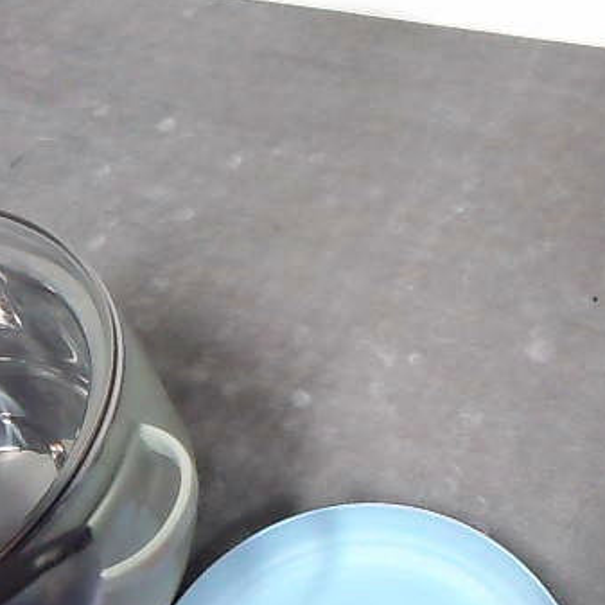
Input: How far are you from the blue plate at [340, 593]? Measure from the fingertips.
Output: It's 27.4 centimetres.
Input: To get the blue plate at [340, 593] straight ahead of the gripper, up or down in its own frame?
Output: Move down.
